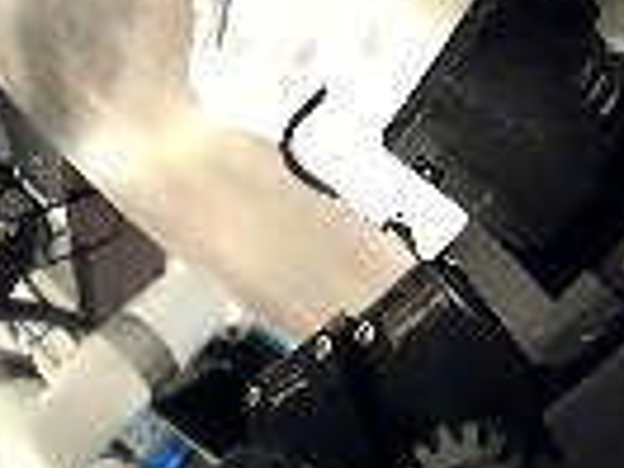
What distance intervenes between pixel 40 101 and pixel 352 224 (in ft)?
1.133

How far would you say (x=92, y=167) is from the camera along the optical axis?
30.7 cm

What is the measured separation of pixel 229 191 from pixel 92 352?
0.230 meters

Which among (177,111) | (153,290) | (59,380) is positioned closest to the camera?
(177,111)

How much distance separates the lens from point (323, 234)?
0.225 m

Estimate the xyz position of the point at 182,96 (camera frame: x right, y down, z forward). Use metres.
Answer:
(-0.083, -0.086, 0.208)

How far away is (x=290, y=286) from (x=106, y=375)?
205 millimetres

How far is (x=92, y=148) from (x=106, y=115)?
5.4 centimetres

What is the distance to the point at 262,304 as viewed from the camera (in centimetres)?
29.6

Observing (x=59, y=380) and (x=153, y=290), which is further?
(x=153, y=290)

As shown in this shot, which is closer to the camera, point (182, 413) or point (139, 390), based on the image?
point (139, 390)

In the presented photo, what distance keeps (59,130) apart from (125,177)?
0.113m

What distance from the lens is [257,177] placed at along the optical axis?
0.220m

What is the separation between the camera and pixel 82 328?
0.377 m

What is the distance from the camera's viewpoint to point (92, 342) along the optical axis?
1.071ft

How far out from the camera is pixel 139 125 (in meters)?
0.240

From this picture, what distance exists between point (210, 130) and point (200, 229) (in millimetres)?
92

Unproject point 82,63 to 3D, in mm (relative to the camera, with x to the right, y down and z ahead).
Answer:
(-189, -131, 231)

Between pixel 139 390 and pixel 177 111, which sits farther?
pixel 139 390

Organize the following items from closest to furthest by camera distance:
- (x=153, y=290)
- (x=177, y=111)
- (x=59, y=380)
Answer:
(x=177, y=111), (x=59, y=380), (x=153, y=290)

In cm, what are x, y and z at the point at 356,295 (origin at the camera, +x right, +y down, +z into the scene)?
(2.9, 4.0, 24.3)

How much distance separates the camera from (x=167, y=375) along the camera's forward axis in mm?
359

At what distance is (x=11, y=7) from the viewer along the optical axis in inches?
9.17
